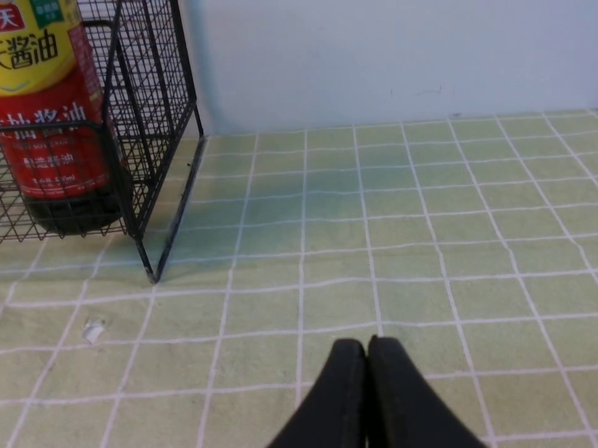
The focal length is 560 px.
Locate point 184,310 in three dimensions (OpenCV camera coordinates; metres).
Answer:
(-0.075, 0.056, 0.376)

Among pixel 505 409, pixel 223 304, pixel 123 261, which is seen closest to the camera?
pixel 505 409

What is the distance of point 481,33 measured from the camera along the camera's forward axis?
1.726 ft

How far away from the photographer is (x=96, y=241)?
1.481 feet

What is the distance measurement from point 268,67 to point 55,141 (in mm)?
261

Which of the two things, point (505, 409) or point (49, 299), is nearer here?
point (505, 409)

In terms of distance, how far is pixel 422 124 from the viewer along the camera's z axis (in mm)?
573

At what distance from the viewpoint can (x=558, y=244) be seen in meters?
0.393

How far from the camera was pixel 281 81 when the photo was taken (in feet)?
1.838

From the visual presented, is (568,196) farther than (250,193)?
No

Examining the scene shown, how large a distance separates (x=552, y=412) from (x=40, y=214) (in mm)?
321

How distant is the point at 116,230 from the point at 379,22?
0.297m

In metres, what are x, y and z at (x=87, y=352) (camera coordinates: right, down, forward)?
(-0.127, 0.078, 0.353)

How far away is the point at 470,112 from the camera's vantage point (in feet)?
1.878

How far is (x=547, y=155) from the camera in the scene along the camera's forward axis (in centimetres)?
49.7

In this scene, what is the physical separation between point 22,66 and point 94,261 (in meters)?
0.161

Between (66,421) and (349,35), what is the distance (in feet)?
1.300

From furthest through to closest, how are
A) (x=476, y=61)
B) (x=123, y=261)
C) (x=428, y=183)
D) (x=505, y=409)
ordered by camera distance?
(x=476, y=61)
(x=428, y=183)
(x=123, y=261)
(x=505, y=409)

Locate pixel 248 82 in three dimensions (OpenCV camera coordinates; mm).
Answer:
(-48, -139, 562)

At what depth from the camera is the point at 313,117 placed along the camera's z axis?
0.582 m

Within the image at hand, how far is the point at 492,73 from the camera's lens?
547mm

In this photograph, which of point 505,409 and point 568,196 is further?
point 568,196

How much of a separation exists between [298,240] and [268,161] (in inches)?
5.22
